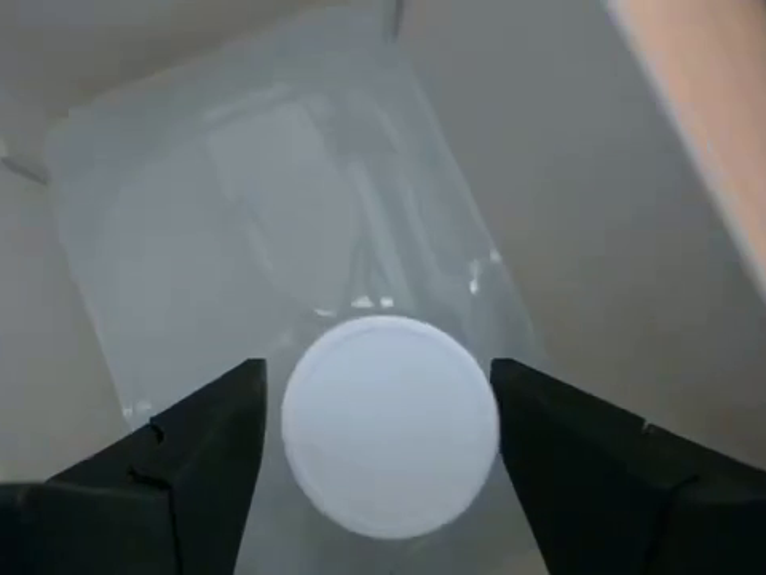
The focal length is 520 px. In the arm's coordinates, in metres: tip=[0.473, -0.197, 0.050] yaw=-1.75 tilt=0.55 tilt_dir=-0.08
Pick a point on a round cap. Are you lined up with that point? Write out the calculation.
Round cap: at (291, 432)
Going straight down, the gripper lands at: (376, 377)
Error right in the picture ~ -0.015 m
Error up in the picture ~ -0.010 m
Picture right, in the arm's axes = (cos(yaw), sin(yaw)) = (cos(-1.75), sin(-1.75)) = (-0.178, -0.984)
Picture up, in the arm's axes = (-sin(yaw), cos(yaw)) = (0.984, -0.178)
Move = error right * picture right + error up * picture up = -0.015 * (-0.178, -0.984) + (-0.010) * (0.984, -0.178) = (-0.007, 0.017) m
New position = tip + move = (0.473, -0.197) + (-0.007, 0.017) = (0.466, -0.180) m
Distance to move = sqrt((-0.007)**2 + 0.017**2) = 0.018 m
Lined up (within 0.02 m)? 0.018 < 0.02, so yes
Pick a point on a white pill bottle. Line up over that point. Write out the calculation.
White pill bottle: at (391, 424)
Going straight down, the gripper lands at: (376, 377)
Error right in the picture ~ 0.001 m
Error up in the picture ~ -0.008 m
Picture right, in the arm's axes = (cos(yaw), sin(yaw)) = (cos(-1.75), sin(-1.75)) = (-0.178, -0.984)
Picture up, in the arm's axes = (-sin(yaw), cos(yaw)) = (0.984, -0.178)
Move = error right * picture right + error up * picture up = 0.001 * (-0.178, -0.984) + (-0.008) * (0.984, -0.178) = (-0.008, 0.000) m
New position = tip + move = (0.473, -0.197) + (-0.008, 0.000) = (0.465, -0.197) m
Distance to move = sqrt((-0.008)**2 + 0.000**2) = 0.008 m
Already lined up (within 0.02 m)? 0.008 < 0.02, so yes
